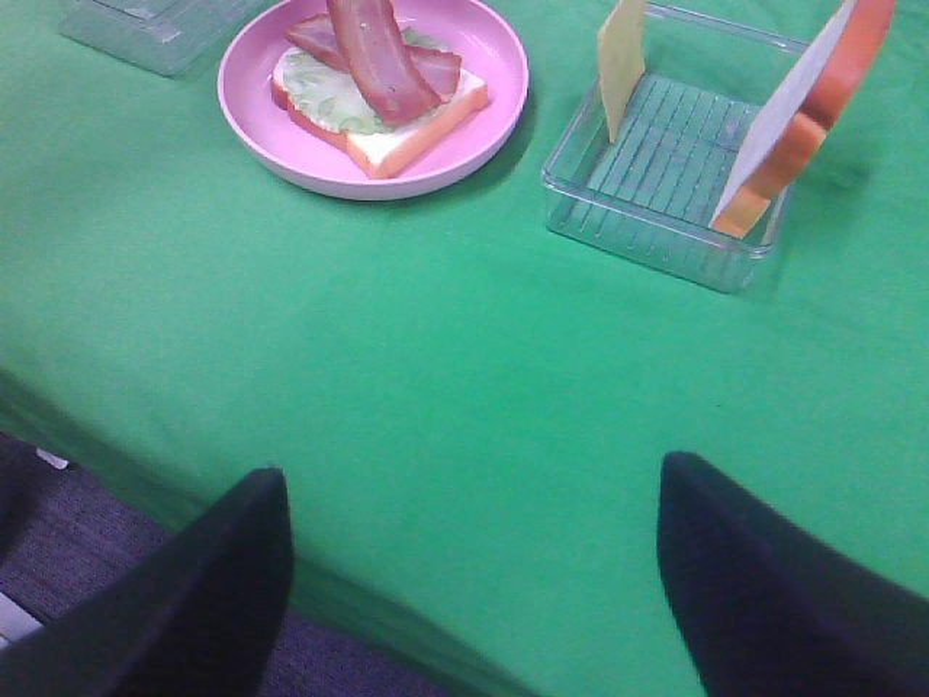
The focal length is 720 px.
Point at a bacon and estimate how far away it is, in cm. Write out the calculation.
Position in the image: (398, 93)
Edges: (349, 71), (403, 42)
Apparent size = √((403 − 349)² + (71 − 42)²) = 61 px
True size ≈ 3.8 cm
Distance from the camera = focal length × true size / apparent size = 720 × 3.8 / 61 = 44.9 cm
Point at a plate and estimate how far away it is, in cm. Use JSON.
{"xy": [475, 32], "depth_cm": 53.4}
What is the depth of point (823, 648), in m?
0.07
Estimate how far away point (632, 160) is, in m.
0.48
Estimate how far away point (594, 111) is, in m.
0.48
